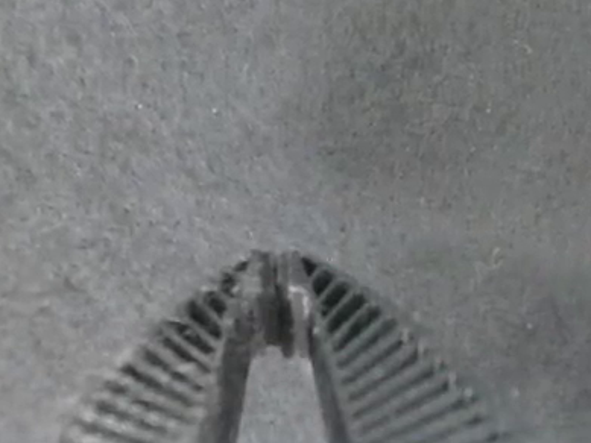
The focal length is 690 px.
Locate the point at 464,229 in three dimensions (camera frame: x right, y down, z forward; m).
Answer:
(0.036, 0.002, 0.147)

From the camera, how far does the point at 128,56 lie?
0.142 m

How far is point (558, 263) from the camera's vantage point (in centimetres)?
14.8

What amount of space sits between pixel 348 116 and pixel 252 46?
0.080 feet

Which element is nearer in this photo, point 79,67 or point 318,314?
point 318,314

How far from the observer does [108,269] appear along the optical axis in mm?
153

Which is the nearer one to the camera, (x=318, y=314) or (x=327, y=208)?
(x=318, y=314)

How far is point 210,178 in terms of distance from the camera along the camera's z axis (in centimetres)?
14.7

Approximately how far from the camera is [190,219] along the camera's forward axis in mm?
149

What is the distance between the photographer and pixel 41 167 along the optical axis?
5.83 inches

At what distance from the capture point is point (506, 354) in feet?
0.504

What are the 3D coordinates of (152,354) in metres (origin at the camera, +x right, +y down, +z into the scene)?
(-0.020, 0.019, 0.102)

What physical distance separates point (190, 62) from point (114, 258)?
45 millimetres

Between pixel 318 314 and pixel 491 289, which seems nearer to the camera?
pixel 318 314

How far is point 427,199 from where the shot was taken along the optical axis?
146mm

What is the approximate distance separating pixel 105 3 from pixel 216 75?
26mm

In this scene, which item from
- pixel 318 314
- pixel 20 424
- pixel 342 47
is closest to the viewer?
pixel 318 314

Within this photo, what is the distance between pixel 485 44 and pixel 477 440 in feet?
0.274

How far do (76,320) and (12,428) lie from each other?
0.030 meters

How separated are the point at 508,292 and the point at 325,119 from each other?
0.055 meters

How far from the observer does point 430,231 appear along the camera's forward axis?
148 millimetres

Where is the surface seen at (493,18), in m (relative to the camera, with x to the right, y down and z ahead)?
(0.040, -0.041, 0.137)

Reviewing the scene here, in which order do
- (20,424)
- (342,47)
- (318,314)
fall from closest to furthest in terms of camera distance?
1. (318,314)
2. (342,47)
3. (20,424)
